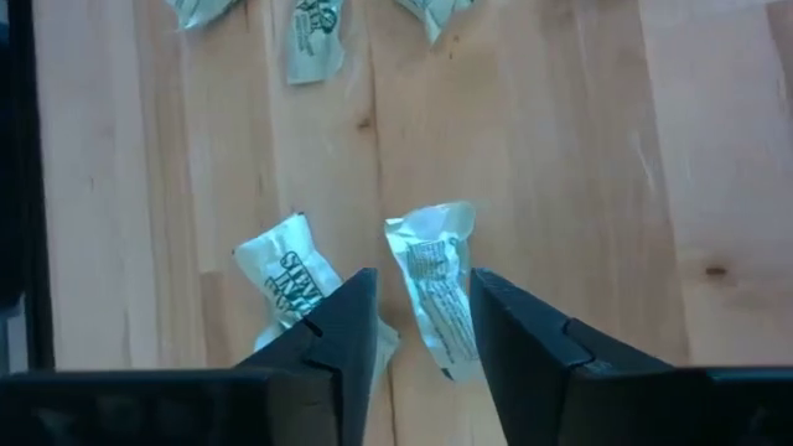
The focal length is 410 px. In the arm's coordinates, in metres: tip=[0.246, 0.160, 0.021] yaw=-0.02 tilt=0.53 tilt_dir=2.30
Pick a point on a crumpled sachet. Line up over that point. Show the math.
Crumpled sachet: pixel (433, 297)
Spot straight below the gripper: (451, 280)
Offset right in the image ~ -0.005 m
Offset up in the image ~ -0.005 m
Image right, in the arm's axes = (cos(yaw), sin(yaw)) = (cos(-0.02), sin(-0.02)) = (1.000, -0.020)
Image up, in the arm's axes = (-sin(yaw), cos(yaw)) = (0.020, 1.000)
Move = offset right * image right + offset up * image up = -0.005 * (1.000, -0.020) + (-0.005) * (0.020, 1.000) = (-0.005, -0.005) m
Target = tip + move = (0.246, 0.160) + (-0.005, -0.005) = (0.241, 0.155) m
Length of the move = sqrt((-0.005)**2 + (-0.005)**2) = 0.007 m
Already lined up (within 0.02 m)? 0.007 < 0.02, so yes
